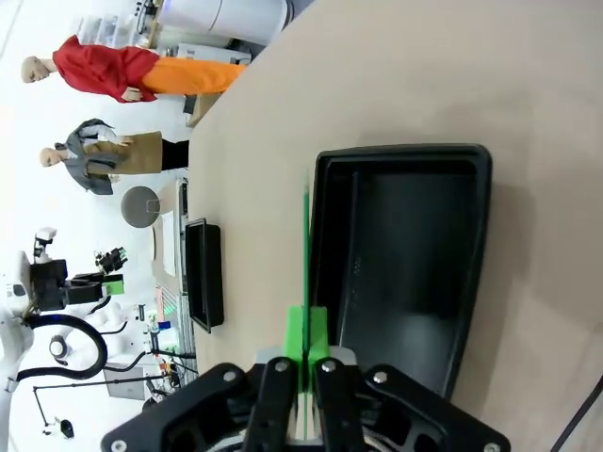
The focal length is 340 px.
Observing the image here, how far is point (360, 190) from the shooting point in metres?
0.255

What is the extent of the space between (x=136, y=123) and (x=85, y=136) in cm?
67.0

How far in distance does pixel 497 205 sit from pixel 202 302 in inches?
22.80

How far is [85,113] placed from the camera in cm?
248.6

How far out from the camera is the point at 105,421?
230.2cm

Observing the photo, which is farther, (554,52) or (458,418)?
(554,52)

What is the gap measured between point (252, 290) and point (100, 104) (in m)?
3.057

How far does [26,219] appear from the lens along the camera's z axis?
2211 mm

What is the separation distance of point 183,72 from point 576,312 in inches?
79.47

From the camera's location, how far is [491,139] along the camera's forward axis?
161 millimetres

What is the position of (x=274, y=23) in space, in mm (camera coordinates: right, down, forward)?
(-173, -1410, 1931)

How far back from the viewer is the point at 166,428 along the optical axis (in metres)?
0.081

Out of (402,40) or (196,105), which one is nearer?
(402,40)

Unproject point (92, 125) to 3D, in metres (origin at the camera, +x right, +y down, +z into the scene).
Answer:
(-1.643, -0.868, 2.218)

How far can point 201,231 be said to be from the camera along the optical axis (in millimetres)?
630

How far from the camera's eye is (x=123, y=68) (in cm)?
152.3

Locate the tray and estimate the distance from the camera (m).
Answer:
[400, 265], 0.221 m

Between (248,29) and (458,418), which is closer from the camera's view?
(458,418)
